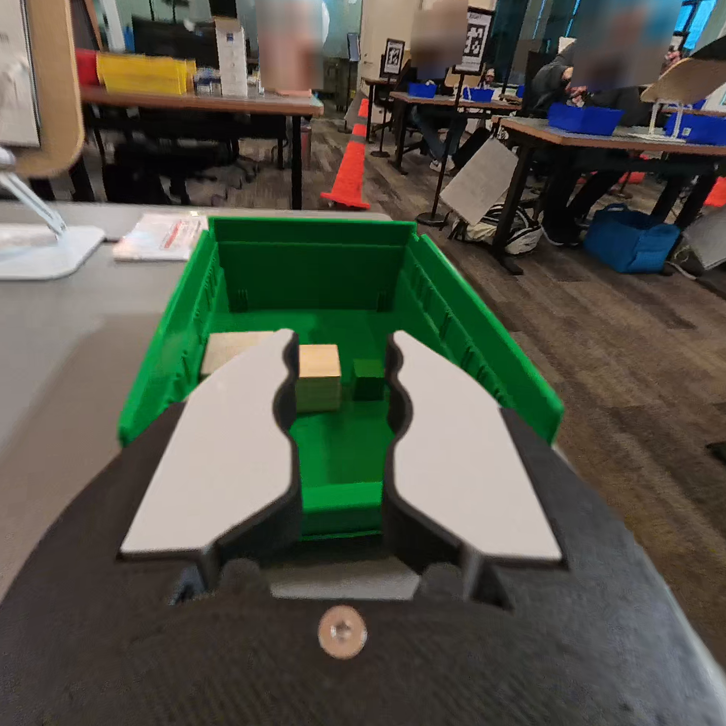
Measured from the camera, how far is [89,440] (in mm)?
279

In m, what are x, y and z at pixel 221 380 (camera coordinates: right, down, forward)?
(-0.037, 0.005, 0.101)

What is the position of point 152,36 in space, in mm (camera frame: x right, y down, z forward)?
(-1099, -1700, 1987)

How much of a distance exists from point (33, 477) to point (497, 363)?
1.026ft

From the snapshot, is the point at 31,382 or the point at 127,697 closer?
the point at 127,697

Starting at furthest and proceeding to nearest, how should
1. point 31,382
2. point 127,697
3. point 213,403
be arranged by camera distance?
point 31,382, point 213,403, point 127,697

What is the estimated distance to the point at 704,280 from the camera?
2539 millimetres

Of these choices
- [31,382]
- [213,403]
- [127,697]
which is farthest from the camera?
[31,382]

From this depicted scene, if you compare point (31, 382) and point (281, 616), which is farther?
point (31, 382)

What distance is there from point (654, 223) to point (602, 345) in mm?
1303

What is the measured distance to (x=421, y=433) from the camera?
8.8cm

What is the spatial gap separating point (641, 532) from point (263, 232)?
1224 mm

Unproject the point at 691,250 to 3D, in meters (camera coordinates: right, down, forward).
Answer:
(2.142, -0.743, 2.703)

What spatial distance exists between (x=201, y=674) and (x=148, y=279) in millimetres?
516

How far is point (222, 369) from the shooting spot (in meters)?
0.105

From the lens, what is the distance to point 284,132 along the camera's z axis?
5.445 ft

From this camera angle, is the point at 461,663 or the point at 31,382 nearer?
the point at 461,663

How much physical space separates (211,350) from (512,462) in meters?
0.258

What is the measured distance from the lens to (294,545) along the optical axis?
0.784ft

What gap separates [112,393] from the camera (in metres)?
0.318

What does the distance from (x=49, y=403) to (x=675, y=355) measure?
221.1 cm

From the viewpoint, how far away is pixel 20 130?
359 millimetres

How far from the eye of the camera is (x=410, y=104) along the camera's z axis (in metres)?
4.065
